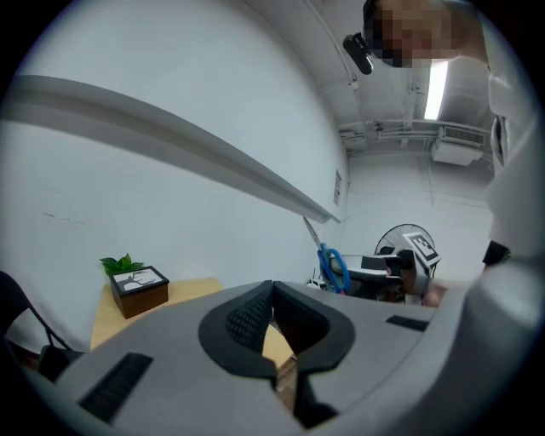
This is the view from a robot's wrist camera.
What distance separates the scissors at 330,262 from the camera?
18 centimeters

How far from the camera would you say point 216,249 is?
77 centimeters

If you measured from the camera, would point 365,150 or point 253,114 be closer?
point 253,114

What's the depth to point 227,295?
8 centimeters

